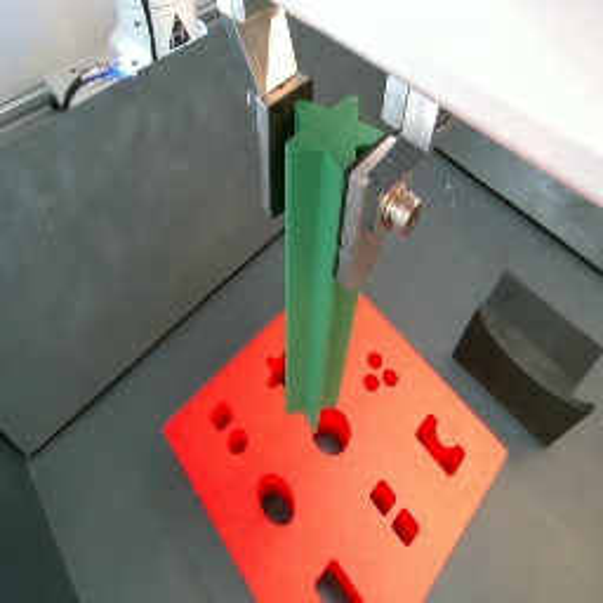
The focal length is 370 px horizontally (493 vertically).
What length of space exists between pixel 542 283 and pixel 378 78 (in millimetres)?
341

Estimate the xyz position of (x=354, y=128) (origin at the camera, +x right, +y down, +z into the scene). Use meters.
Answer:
(0.022, -0.047, 0.132)

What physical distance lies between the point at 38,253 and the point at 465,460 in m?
0.442

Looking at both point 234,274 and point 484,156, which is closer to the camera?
point 234,274

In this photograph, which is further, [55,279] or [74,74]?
[74,74]

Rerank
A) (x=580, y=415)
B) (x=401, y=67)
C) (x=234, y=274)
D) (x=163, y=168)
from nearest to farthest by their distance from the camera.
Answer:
(x=401, y=67) < (x=580, y=415) < (x=163, y=168) < (x=234, y=274)

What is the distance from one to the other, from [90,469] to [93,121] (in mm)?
274

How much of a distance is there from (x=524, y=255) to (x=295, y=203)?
0.498 meters

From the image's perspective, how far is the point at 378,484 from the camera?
33.3 cm

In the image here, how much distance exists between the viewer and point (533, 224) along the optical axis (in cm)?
54.5

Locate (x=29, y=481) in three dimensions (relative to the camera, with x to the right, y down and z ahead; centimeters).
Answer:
(-26.5, 13.3, 36.5)

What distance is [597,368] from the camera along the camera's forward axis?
0.437 meters

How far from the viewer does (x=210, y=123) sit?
45.4cm

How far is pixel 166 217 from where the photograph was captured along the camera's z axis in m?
0.432

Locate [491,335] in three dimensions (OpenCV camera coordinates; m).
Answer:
(0.206, 0.025, 0.384)

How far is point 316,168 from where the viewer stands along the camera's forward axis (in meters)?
0.131

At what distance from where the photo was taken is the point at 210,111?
45.3 cm

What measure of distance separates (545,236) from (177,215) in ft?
1.689

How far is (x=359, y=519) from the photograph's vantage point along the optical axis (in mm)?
314

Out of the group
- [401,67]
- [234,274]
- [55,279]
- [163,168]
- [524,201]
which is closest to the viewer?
[401,67]

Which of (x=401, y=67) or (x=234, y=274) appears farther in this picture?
(x=234, y=274)

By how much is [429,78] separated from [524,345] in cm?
45.2

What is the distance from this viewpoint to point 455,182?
22.95 inches
